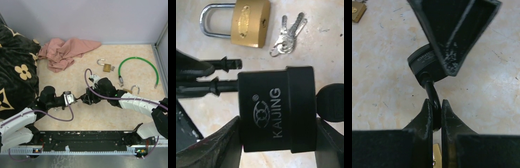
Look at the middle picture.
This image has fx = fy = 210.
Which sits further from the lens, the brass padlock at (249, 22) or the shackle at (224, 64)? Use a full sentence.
As for the shackle at (224, 64) and the brass padlock at (249, 22), the farther away is the brass padlock.
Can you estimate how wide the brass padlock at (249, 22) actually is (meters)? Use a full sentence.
To grasp the brass padlock at (249, 22), the gripper must open about 0.051 m.
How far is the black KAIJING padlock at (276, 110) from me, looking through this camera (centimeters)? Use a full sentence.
In camera coordinates, the black KAIJING padlock at (276, 110) has a depth of 12.3 cm.
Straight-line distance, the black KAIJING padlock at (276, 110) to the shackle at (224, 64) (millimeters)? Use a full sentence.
A straight line from the black KAIJING padlock at (276, 110) to the shackle at (224, 64) would be 61 mm long.
